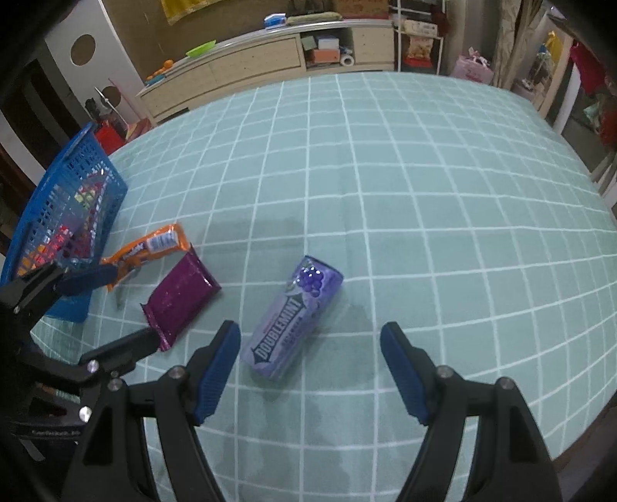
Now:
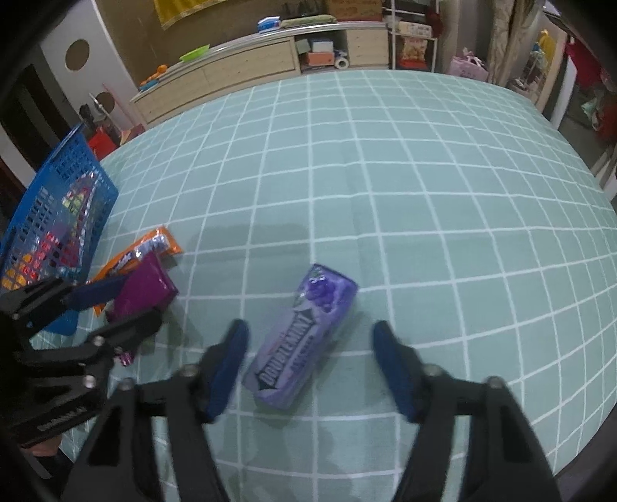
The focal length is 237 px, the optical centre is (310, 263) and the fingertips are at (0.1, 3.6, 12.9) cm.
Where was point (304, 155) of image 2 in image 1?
[303, 156]
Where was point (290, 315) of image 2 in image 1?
[283, 299]
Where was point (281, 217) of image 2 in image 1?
[279, 214]
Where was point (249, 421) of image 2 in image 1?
[245, 394]
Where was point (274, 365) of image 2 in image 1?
[268, 341]
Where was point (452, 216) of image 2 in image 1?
[436, 215]
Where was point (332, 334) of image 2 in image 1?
[318, 316]
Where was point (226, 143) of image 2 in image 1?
[230, 143]
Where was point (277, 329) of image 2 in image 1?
[271, 311]
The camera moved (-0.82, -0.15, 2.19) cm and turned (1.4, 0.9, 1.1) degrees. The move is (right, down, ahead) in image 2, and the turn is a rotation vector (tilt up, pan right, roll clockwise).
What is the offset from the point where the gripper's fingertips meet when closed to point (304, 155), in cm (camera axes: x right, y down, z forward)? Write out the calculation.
Same point in image 1: (303, 156)
Lens distortion: small
Without the rotation = (303, 156) rotated by (-1.4, -0.9, -1.1) degrees = (297, 163)
Disparity in y = 163 - 155 = 8 px, too small to triangulate
Depth by eye: about 21.4 cm
Right of the camera: about -0.5 cm
Down from the camera: about -10.5 cm
Offset = (right, down, depth) - fingertips = (-0.5, -10.5, 21.4) - (0.1, 3.6, 12.9) = (-0.6, -14.1, 8.5) cm
Would closing now pinch that exact spot? no
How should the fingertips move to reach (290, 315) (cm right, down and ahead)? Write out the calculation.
Same point in image 1: (283, 299)
Lens distortion: small
Without the rotation = (283, 299) rotated by (-1.4, -0.9, -1.1) degrees = (280, 306)
Disparity in x = 280 - 290 = -10 px
Pixels from centre = 280 - 310 = -30 px
Depth = (focal length * move right - pixels from centre * move ahead) / disparity = (237 * (-0.82) - (-30) * 2.19) / (-10) = (-194.34 - (-65.7)) / (-10) = -128.64 / (-10) = 12.9 cm
Right of the camera = (x - centre x) * depth / focal length = (290 - 310) * 12.9 / 237 = -1.1 cm
Down from the camera = (y - centre y) * depth / focal length = (315 - 263) * 12.9 / 237 = 2.8 cm
Offset = (right, down, depth) - fingertips = (-1.1, 2.8, 12.9) - (0.1, 3.6, 12.9) = (-1.2, -0.8, 0.0) cm
Would closing now pinch that exact spot? yes
